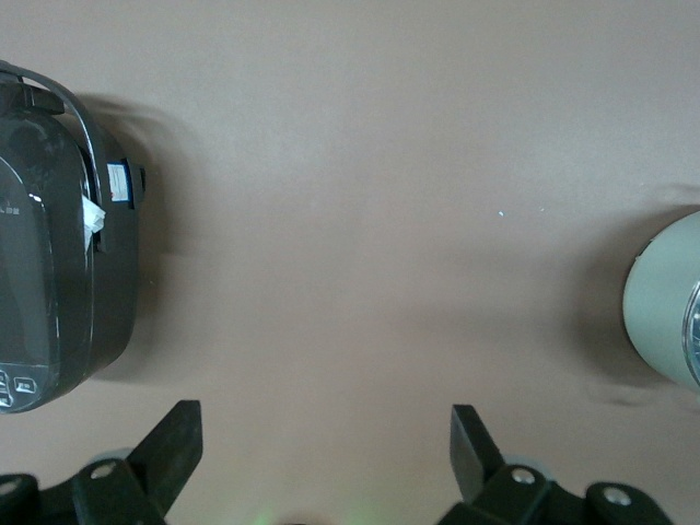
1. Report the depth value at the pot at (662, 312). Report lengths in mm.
496 mm
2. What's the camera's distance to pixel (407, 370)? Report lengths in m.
0.626 m
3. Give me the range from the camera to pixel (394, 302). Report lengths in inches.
24.0 in
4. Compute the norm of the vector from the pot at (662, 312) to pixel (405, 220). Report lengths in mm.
329 mm
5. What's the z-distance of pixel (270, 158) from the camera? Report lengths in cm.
58.2 cm
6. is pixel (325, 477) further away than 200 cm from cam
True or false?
false
